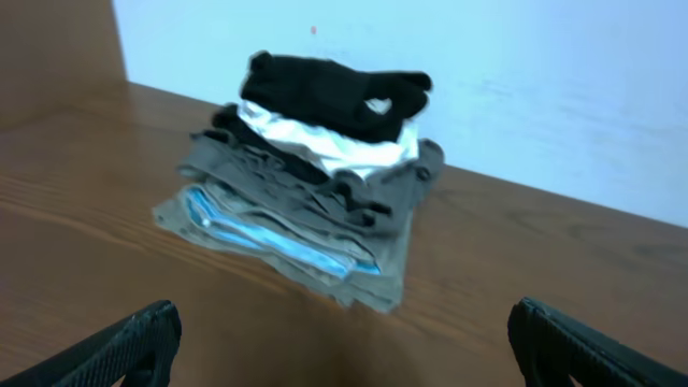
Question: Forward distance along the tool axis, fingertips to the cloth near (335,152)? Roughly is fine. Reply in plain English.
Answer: Around 29 centimetres to go.

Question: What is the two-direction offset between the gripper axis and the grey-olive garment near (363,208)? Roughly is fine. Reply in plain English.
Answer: The gripper should go 2 centimetres to the right and 9 centimetres down.

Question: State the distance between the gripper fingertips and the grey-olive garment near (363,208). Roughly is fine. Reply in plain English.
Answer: approx 25 centimetres

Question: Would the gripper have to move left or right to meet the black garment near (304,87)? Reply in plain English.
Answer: Left.

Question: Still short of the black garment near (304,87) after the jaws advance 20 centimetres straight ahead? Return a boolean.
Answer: true

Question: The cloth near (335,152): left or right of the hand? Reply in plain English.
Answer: Left, that's it.

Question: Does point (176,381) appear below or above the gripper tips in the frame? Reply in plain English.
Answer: Point (176,381) appears below the gripper tips in the frame.

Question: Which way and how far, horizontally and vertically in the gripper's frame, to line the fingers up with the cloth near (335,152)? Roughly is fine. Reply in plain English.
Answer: To line the gripper up with the cloth near (335,152) in its own frame, it should move 1 centimetre to the left and 5 centimetres down.

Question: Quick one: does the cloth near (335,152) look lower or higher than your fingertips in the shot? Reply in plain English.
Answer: In the shot, the cloth near (335,152) appears higher than the fingertips.

